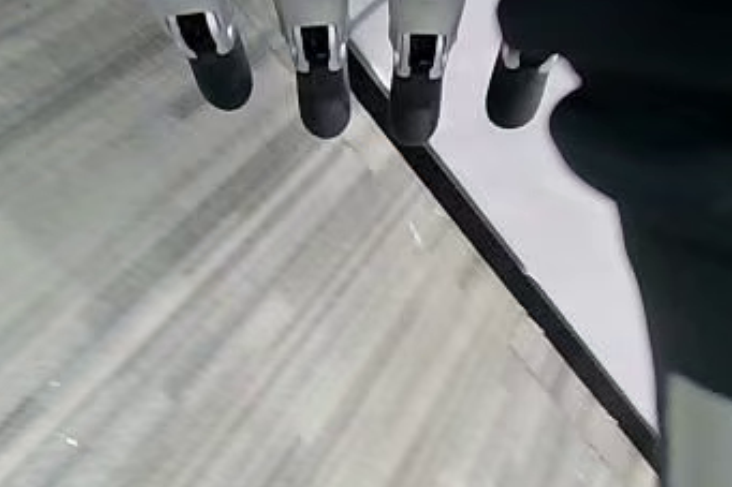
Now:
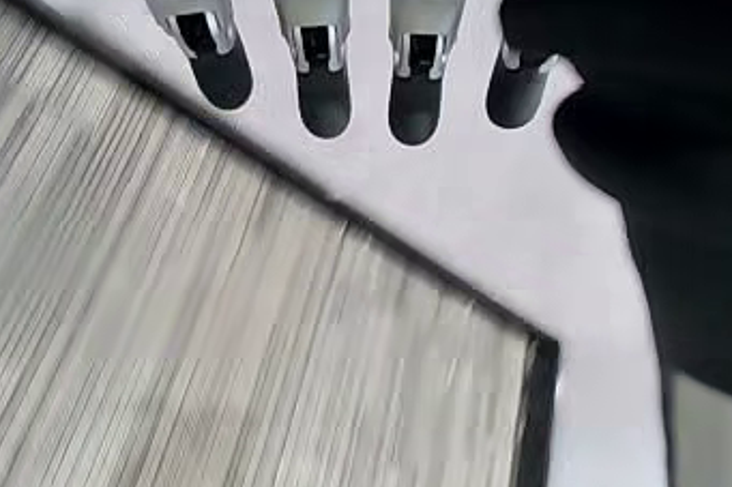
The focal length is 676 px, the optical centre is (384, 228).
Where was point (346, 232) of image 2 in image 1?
[531, 311]
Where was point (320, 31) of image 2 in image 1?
on the gripper
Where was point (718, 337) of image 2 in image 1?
on the gripper
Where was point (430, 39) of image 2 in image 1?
on the gripper
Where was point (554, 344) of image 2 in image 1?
hidden
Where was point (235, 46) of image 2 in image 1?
on the gripper
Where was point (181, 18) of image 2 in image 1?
on the gripper
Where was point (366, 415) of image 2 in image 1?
[516, 467]
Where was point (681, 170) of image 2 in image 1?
on the gripper
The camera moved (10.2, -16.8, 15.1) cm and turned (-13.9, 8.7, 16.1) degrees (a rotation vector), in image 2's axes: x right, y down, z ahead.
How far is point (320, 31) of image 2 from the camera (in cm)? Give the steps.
In image 1: it moves with the camera, so can't triangulate
Depth ≈ 15.6 cm
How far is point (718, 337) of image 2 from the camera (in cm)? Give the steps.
In image 1: it moves with the camera, so can't triangulate
Depth ≈ 6.4 cm
